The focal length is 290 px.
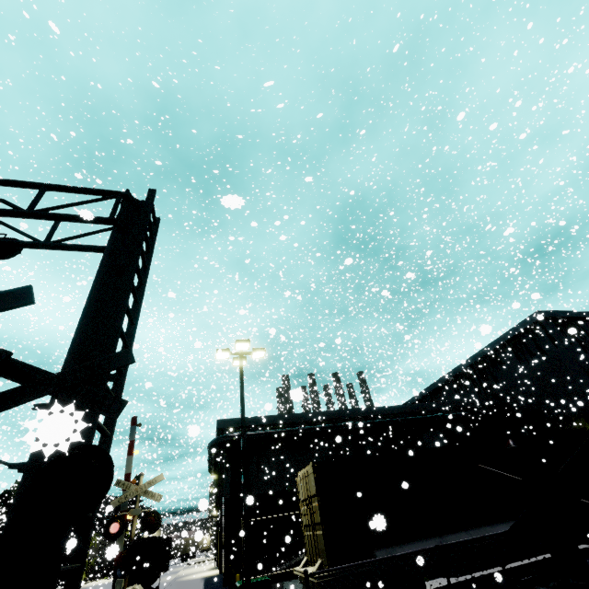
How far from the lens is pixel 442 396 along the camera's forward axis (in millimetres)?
41938

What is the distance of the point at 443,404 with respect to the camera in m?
31.3

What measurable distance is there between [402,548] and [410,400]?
4216cm

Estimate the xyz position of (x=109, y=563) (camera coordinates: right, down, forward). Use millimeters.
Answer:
(-33924, 49245, 53875)

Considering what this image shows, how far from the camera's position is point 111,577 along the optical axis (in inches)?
2020

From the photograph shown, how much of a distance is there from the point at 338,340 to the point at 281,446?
22693 millimetres

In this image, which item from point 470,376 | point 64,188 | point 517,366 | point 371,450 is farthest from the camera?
point 470,376

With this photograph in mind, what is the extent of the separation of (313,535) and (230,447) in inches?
686

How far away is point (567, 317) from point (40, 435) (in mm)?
40072

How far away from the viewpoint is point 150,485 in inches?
475

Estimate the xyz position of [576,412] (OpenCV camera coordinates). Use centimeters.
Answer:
(2531, 1061, 2642)

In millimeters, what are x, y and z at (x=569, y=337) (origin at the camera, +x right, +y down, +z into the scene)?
(26862, 4185, 28797)

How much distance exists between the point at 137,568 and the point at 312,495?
1848cm

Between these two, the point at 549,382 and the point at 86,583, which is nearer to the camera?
the point at 549,382

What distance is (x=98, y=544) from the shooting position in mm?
53250

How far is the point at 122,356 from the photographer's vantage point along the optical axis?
402 centimetres

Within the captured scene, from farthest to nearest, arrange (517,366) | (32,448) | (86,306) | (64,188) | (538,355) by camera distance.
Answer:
(517,366), (538,355), (64,188), (86,306), (32,448)

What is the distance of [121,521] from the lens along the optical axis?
11.1 meters

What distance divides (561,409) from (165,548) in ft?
124

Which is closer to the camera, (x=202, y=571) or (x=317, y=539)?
(x=317, y=539)

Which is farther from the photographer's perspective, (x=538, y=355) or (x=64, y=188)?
(x=538, y=355)

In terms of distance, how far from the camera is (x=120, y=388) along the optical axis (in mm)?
4672

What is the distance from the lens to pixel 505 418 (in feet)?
104
